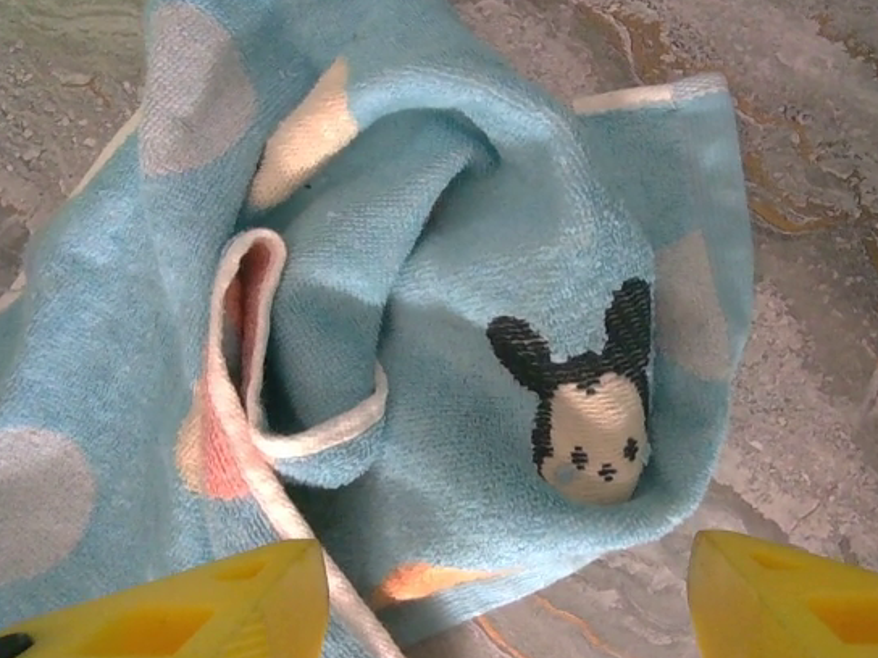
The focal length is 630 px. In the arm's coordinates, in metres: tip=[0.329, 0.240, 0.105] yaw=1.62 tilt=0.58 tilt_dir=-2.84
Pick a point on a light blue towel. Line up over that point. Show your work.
Light blue towel: at (372, 299)
Spot straight below the gripper: (545, 506)
Offset right in the picture ≈ -0.042 m
Offset up in the picture ≈ 0.052 m
Picture right, in the arm's axes = (cos(yaw), sin(yaw)) = (cos(1.62), sin(1.62)) = (-0.049, 0.999)
Picture up, in the arm's axes = (-sin(yaw), cos(yaw)) = (-0.999, -0.049)
Move = offset right × picture right + offset up × picture up = -0.042 × (-0.049, 0.999) + 0.052 × (-0.999, -0.049) = (-0.050, -0.045) m
Goal = tip + move = (0.329, 0.240) + (-0.050, -0.045) = (0.279, 0.195) m
Length of the move = √((-0.050)² + (-0.045)²) = 0.067 m
Lined up before the move (within 0.02 m)? 0.067 ≥ 0.02, so no
